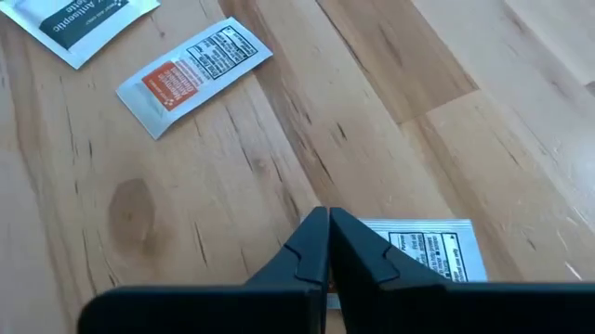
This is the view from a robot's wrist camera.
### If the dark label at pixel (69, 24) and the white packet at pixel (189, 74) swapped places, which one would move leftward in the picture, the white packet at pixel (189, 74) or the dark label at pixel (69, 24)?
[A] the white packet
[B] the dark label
A

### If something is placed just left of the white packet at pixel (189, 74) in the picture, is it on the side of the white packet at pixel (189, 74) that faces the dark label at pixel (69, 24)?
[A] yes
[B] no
A

